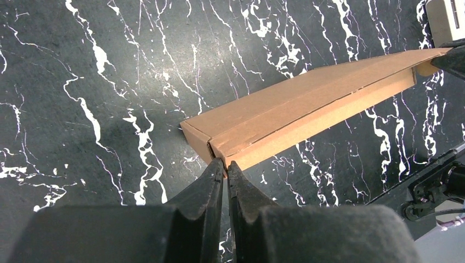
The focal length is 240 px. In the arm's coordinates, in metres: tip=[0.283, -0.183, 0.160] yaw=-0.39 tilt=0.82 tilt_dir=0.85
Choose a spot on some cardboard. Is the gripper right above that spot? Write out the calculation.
Cardboard: pixel (247, 130)
Where the gripper would land: (186, 135)
Gap right in the picture ≈ 0.022 m
Gap up in the picture ≈ 0.019 m
Picture right, in the arm's axes = (cos(yaw), sin(yaw)) = (cos(-0.39), sin(-0.39)) = (0.925, -0.380)
Picture up, in the arm's axes = (-sin(yaw), cos(yaw)) = (0.380, 0.925)
Move = gap right · picture right + gap up · picture up = 0.022 · (0.925, -0.380) + 0.019 · (0.380, 0.925) = (0.028, 0.009) m
New position = tip + move = (0.283, -0.183) + (0.028, 0.009) = (0.311, -0.174) m
Distance to move = √(0.028² + 0.009²) = 0.029 m
Lined up (within 0.02 m)? 0.029 ≥ 0.02, so no
